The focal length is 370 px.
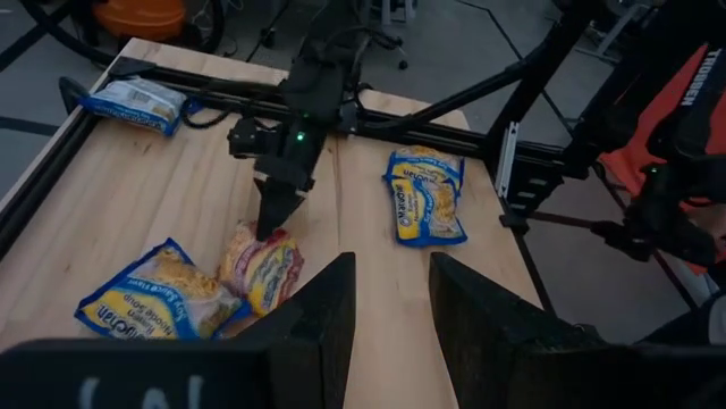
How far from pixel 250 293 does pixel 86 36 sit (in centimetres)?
236.4

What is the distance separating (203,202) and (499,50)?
411.3cm

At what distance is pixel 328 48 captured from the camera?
431 mm

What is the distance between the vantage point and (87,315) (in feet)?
1.222

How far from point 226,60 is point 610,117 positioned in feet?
2.730

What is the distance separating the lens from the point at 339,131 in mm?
734

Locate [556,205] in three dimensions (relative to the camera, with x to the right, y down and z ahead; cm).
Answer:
(125.3, -1.8, 239.7)

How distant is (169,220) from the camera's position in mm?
497

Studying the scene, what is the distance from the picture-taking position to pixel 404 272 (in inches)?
21.90

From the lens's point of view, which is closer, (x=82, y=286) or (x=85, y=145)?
(x=82, y=286)

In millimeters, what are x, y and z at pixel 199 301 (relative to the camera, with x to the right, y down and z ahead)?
(-182, 102, 399)

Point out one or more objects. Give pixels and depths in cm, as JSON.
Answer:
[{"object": "blue-and-yellow packet", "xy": [153, 298], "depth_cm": 38.8}]

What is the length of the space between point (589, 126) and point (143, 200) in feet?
2.929

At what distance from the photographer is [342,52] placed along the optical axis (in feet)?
1.435

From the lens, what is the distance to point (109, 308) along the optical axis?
37.7cm

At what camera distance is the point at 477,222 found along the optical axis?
0.682 metres

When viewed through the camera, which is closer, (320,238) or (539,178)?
(320,238)

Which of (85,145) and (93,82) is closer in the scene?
(85,145)
